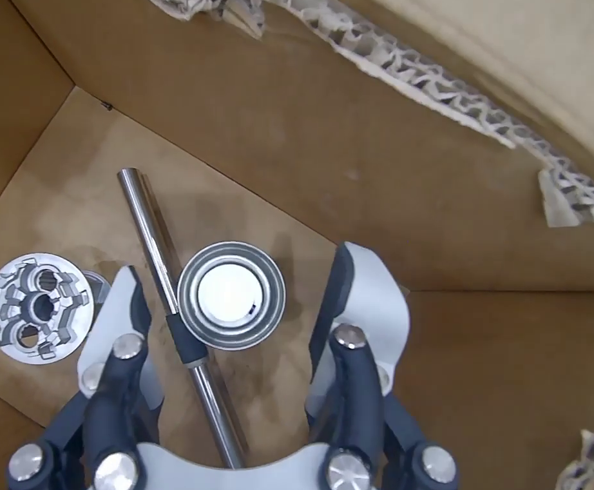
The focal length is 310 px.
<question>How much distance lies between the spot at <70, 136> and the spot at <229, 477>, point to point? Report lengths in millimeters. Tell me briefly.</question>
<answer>Straight line: 251 millimeters.</answer>
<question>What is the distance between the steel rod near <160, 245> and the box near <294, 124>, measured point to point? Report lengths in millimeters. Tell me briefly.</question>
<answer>I get 128 millimeters.</answer>
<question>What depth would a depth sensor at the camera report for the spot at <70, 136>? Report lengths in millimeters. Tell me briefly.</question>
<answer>It's 208 millimeters away.</answer>
